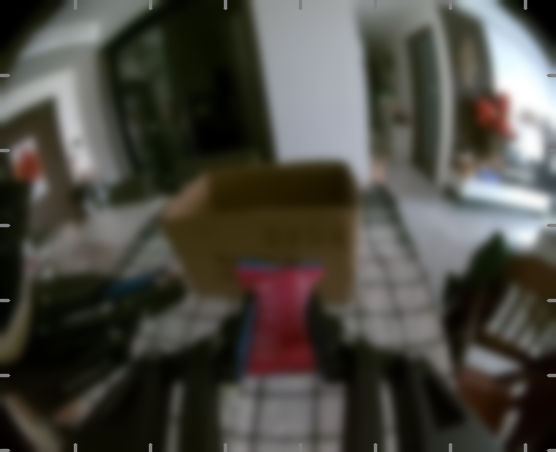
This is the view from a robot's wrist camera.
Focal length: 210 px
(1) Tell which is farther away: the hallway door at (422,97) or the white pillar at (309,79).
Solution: the hallway door
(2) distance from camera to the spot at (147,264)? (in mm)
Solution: 410 millimetres
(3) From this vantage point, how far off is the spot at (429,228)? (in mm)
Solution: 1477 millimetres
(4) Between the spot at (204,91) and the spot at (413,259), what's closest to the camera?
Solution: the spot at (413,259)
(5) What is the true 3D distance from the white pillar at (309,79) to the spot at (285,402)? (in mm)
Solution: 1380 millimetres
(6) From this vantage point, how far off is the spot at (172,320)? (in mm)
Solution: 285 millimetres
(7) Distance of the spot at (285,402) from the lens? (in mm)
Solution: 178 millimetres
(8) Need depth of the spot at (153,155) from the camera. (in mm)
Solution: 1588 millimetres
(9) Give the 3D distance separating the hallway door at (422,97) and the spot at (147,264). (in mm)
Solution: 3493 millimetres
